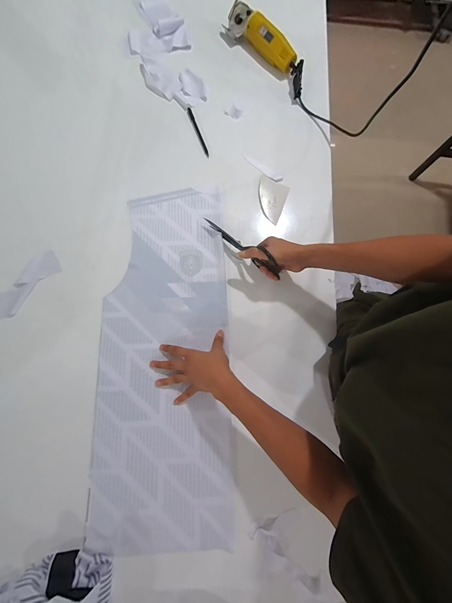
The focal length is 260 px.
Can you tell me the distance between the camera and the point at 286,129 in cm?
70.6

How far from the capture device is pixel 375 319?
37.9cm

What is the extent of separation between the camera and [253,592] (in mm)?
466

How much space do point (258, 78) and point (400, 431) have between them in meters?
0.912

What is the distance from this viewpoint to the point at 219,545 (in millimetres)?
477

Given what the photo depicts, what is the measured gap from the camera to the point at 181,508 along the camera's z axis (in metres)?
0.487

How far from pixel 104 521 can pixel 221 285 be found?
506 mm

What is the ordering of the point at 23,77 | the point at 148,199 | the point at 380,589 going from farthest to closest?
the point at 23,77, the point at 148,199, the point at 380,589

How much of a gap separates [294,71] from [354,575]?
1033 mm

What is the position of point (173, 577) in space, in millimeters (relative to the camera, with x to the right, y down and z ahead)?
(-95, 503, 468)

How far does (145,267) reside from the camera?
599 millimetres

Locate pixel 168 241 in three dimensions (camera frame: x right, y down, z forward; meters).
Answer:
(-0.138, -0.143, 0.617)

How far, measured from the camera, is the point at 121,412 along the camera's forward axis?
0.520m

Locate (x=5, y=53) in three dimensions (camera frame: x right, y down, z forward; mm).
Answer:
(-996, -1121, 1164)

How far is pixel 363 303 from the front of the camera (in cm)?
51.2

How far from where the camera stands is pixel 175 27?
0.761m

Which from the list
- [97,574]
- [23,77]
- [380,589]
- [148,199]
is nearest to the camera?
[380,589]

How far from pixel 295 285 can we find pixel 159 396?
0.386 meters

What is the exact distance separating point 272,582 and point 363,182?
6.738ft

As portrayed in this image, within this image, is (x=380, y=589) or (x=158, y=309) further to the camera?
(x=158, y=309)

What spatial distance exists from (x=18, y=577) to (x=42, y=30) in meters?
1.885

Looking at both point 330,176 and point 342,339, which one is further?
point 330,176

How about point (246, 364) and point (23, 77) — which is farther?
point (23, 77)
